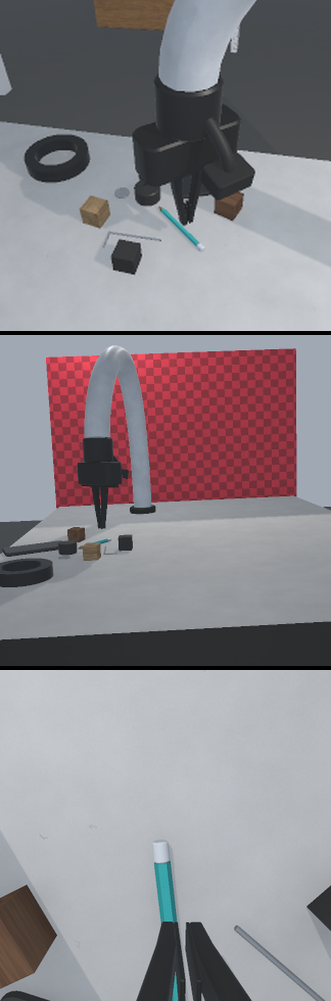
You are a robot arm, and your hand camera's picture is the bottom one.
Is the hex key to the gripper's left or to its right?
Relative to the end effector, the hex key falls on the right.
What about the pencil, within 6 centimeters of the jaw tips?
yes
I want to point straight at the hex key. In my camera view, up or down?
As shown by the wrist cam, the gripper reaches the hex key in aim by moving down.
